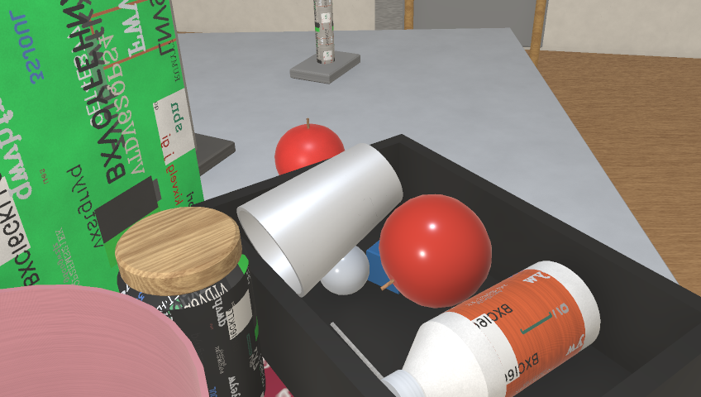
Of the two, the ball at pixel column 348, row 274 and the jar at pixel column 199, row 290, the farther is the ball.
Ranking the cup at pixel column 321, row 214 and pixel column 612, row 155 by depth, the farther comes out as pixel column 612, row 155.
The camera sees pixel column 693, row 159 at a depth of 2347 mm.
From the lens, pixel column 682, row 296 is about 358 mm away.
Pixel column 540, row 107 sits 786 mm from the camera.
